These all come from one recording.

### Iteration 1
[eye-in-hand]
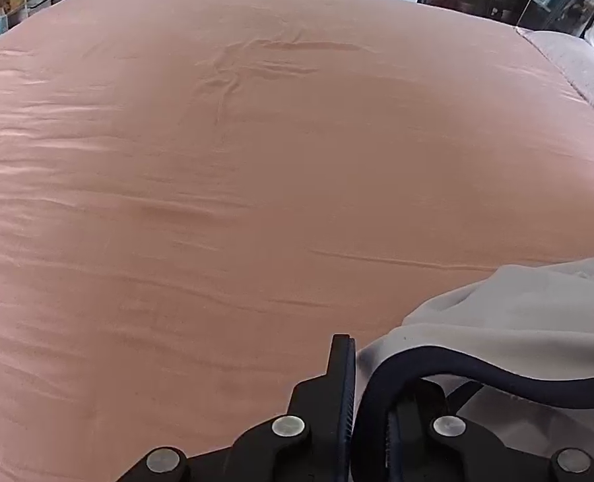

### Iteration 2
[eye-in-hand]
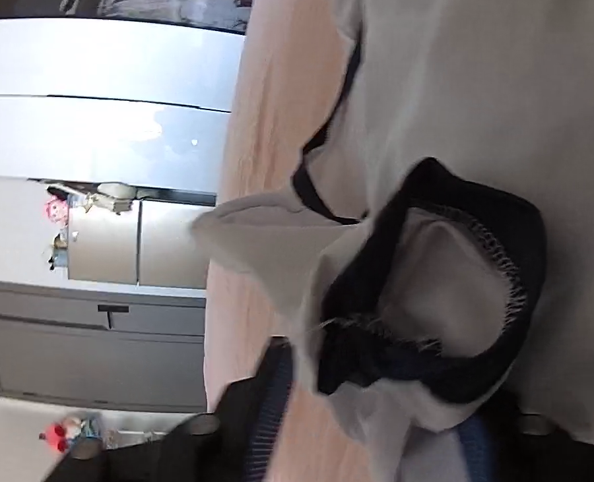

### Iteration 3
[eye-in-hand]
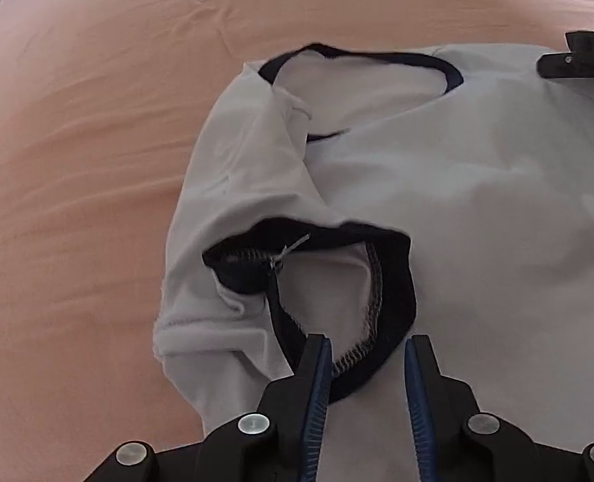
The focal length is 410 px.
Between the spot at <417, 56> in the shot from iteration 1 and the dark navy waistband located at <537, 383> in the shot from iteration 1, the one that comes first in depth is the dark navy waistband located at <537, 383> in the shot from iteration 1.
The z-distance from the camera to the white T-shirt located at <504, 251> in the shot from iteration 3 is 0.164m.
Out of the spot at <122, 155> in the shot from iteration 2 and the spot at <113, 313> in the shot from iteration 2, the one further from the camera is the spot at <113, 313> in the shot from iteration 2.
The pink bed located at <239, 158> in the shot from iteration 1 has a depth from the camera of 0.440m.
